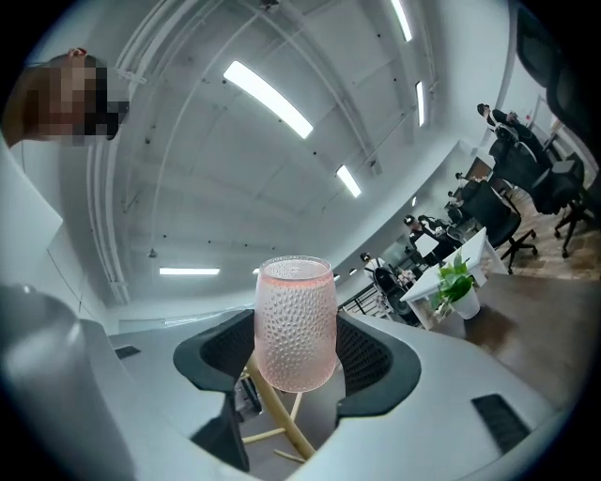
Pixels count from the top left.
- Does point [297, 287] or point [361, 205] sit farther from the camera?
- Point [361, 205]
- please estimate depth for point [171, 249]
Round it.
- 2.7 metres
- For my depth test, please say which of point [206, 213] and point [331, 321] is the farther object.
- Point [206, 213]
- Point [239, 233] — depth? Round it.
- 3.6 metres
- Less than 0.035 metres from the camera: is that where point [335, 344] is?
- No
